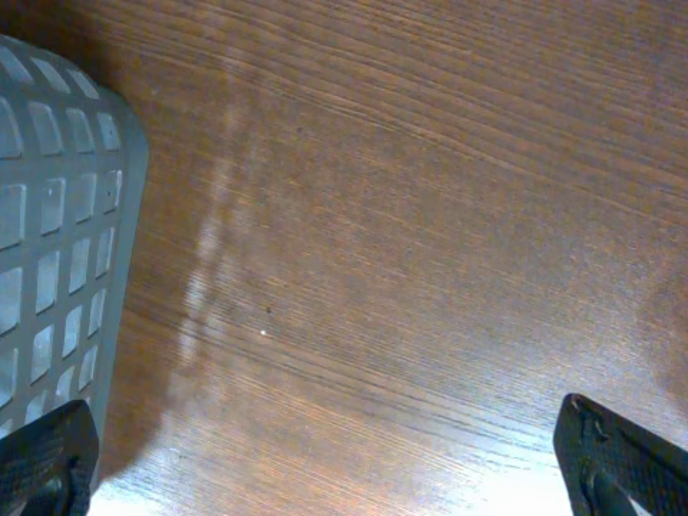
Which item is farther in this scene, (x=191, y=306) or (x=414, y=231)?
(x=191, y=306)

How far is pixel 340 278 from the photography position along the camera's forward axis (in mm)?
276

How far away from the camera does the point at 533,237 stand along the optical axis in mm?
252

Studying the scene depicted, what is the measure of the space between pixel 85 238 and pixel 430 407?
21.5cm

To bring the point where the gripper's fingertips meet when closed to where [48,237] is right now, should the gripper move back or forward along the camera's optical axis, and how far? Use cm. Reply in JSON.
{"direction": "forward", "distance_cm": 9.1}

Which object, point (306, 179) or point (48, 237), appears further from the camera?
point (306, 179)

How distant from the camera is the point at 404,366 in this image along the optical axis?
284mm

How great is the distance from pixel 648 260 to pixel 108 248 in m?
0.28

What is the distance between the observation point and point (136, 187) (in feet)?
0.88

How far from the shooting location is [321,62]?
24.6 cm

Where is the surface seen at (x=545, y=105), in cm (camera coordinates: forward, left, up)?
(23.5, -10.1, 7.6)

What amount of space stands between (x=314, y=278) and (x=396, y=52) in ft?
0.43

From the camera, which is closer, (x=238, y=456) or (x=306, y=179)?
(x=306, y=179)

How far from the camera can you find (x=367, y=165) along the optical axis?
256 mm

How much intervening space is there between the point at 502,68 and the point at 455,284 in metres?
0.12

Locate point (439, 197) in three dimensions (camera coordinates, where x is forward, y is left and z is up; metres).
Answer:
(0.255, -0.052, 0.033)

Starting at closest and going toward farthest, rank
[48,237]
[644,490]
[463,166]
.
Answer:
[644,490] < [48,237] < [463,166]

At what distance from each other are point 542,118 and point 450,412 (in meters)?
0.18

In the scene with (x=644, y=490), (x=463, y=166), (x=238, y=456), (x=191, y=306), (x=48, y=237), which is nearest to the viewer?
(x=644, y=490)

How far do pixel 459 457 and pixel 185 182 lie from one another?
24.0 centimetres

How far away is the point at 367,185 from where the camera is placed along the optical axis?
259 millimetres

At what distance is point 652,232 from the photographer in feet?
0.80

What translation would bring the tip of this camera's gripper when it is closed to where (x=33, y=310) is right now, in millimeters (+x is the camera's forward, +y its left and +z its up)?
(95, 126, 12)

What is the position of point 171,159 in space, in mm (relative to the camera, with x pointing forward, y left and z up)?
(273, 103, 58)

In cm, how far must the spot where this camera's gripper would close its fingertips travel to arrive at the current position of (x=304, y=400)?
21.5

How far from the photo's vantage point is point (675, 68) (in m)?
0.22

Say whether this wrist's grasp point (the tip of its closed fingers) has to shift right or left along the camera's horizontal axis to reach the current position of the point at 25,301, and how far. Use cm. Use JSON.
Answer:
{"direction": "left", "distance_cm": 12.5}
